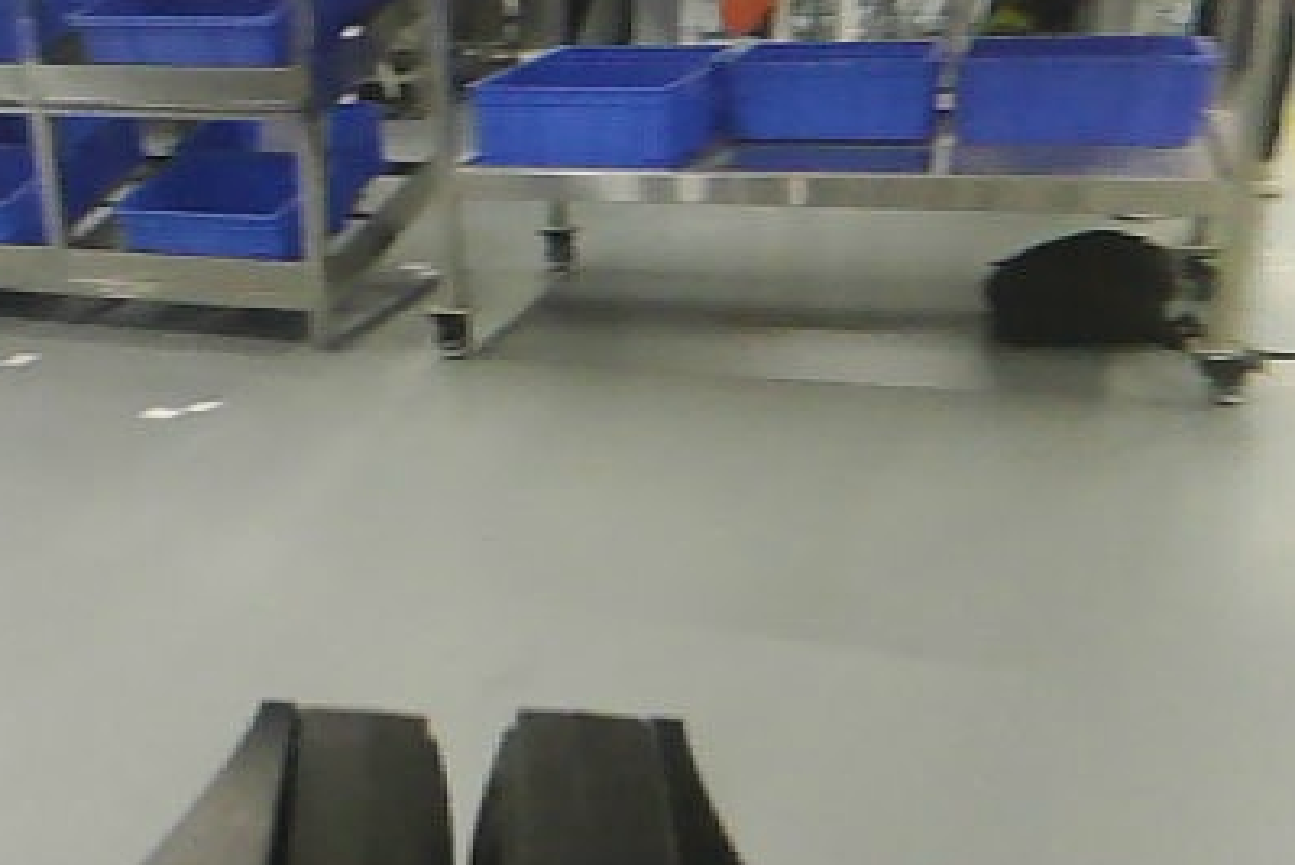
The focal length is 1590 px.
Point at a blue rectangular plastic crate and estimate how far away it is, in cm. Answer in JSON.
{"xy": [785, 89], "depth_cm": 310.9}
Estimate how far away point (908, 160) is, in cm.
291.6
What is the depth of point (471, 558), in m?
2.266
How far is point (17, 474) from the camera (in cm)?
267.7
